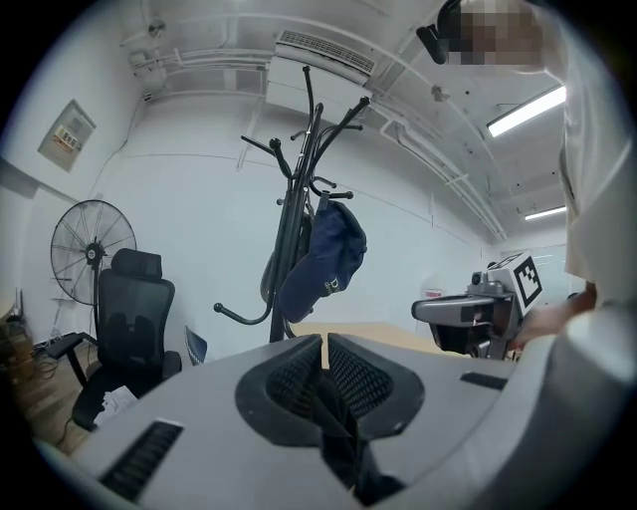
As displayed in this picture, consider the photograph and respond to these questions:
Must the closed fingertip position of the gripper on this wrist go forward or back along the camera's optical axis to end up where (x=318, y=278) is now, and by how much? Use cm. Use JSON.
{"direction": "forward", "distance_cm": 17.5}

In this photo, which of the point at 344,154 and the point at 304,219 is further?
the point at 344,154

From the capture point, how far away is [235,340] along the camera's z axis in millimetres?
1011

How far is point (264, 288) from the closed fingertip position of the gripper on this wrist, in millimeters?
265

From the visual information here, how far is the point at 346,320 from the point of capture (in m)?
1.36

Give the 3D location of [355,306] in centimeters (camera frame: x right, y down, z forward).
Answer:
(34.8, 49.5, 140.1)

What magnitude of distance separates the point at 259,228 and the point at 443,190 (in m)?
3.06

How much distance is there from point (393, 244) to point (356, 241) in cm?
151.5

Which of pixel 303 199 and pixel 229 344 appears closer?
pixel 303 199

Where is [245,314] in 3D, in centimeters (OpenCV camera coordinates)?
(-58.8, 46.2, 106.7)

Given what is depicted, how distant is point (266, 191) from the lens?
1.24 meters

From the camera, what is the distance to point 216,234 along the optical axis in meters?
1.07

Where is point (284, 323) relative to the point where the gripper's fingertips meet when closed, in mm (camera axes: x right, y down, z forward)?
(-81, 84, 175)

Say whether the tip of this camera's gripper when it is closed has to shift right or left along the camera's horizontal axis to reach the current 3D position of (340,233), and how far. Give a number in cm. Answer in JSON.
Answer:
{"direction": "right", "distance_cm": 3.7}

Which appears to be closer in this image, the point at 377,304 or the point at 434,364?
the point at 434,364

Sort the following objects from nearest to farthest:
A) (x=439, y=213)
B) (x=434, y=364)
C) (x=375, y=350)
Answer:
(x=434, y=364) < (x=375, y=350) < (x=439, y=213)

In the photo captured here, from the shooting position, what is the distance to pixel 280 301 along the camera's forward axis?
274mm

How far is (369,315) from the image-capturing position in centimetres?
144.1

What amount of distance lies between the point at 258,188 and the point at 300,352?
1.42 metres

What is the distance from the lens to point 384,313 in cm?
149.7

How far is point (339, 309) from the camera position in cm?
134.8

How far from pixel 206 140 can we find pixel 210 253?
119.7 centimetres

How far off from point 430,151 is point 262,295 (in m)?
2.28

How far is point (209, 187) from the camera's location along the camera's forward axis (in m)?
1.08

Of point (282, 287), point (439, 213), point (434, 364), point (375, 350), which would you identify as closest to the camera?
point (434, 364)

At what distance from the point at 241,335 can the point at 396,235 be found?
186.5cm

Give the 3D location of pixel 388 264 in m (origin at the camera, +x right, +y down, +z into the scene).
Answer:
(0.757, 0.097, 1.571)
